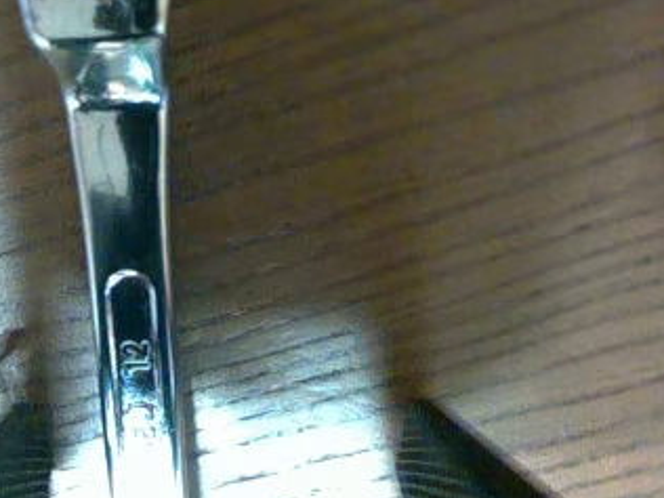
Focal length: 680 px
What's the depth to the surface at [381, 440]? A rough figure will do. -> 10 cm
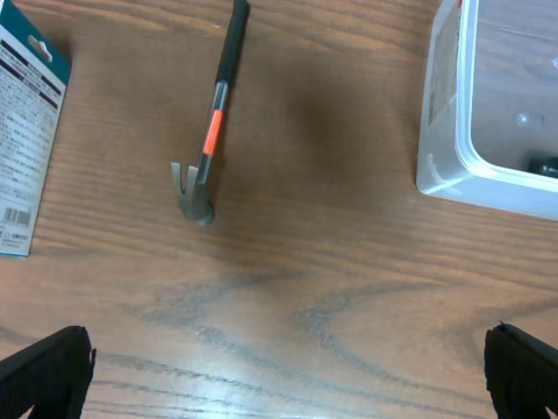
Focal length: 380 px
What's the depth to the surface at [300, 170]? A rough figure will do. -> 29 cm
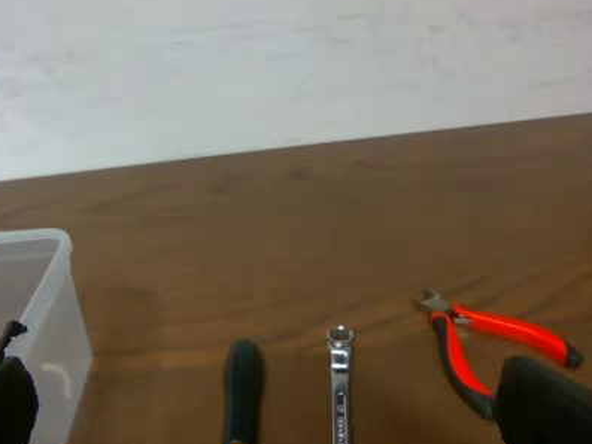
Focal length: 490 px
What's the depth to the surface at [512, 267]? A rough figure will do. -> 40 cm
